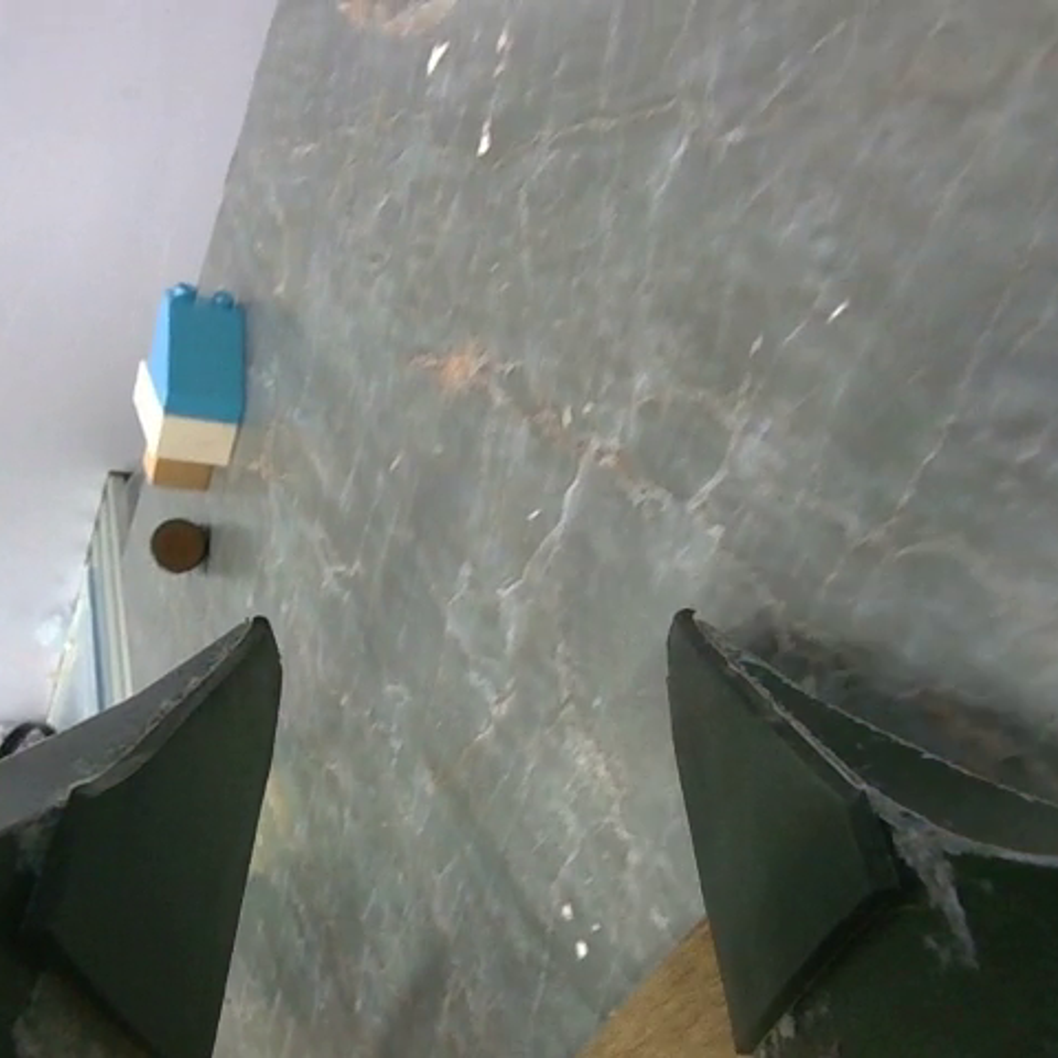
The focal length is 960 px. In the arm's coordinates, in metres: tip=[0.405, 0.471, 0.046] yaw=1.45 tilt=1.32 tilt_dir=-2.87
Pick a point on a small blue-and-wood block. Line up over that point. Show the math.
Small blue-and-wood block: pixel (197, 351)
Going straight down, the gripper lands at: (641, 651)
Error right in the picture: about -0.245 m
Error up in the picture: about 0.142 m
Picture right, in the arm's axes = (cos(yaw), sin(yaw)) = (cos(1.45), sin(1.45)) = (0.121, 0.993)
Picture up, in the arm's axes = (-sin(yaw), cos(yaw)) = (-0.993, 0.121)
Move = error right * picture right + error up * picture up = -0.245 * (0.121, 0.993) + 0.142 * (-0.993, 0.121) = (-0.171, -0.226) m
New position = tip + move = (0.405, 0.471) + (-0.171, -0.226) = (0.234, 0.245) m
Length of the move = sqrt((-0.171)^2 + (-0.226)^2) = 0.283 m
Lined up before moving (within 0.02 m)? 0.283 >= 0.02, so no
